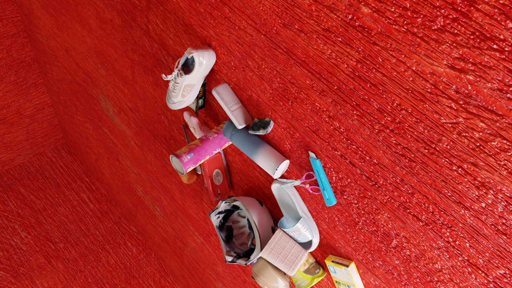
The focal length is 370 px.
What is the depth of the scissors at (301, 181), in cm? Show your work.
Edges: (277, 179), (320, 188)
Real size parallel to the image plane ≈ 11.7 cm
Apparent size = √((320 − 277)² + (188 − 179)²) = 44 px
Depth = focal length × real size ÷ apparent size = 370 × 11.7 ÷ 44 = 98.4 cm
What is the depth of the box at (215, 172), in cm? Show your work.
Edges: (212, 156), (223, 197)
Real size parallel to the image plane ≈ 15.1 cm
Apparent size = √((223 − 212)² + (197 − 156)²) = 42 px
Depth = focal length × real size ÷ apparent size = 370 × 15.1 ÷ 42 = 133.0 cm
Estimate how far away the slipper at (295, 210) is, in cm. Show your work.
Edges: (278, 178), (308, 251)
Real size parallel to the image plane ≈ 23.2 cm
Apparent size = √((308 − 278)² + (251 − 178)²) = 79 px
Depth = focal length × real size ÷ apparent size = 370 × 23.2 ÷ 79 = 108.7 cm
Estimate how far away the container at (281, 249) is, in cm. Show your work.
Edges: (268, 241), (301, 264)
Real size parallel to the image plane ≈ 11.8 cm
Apparent size = √((301 − 268)² + (264 − 241)²) = 40 px
Depth = focal length × real size ÷ apparent size = 370 × 11.8 ÷ 40 = 109.2 cm
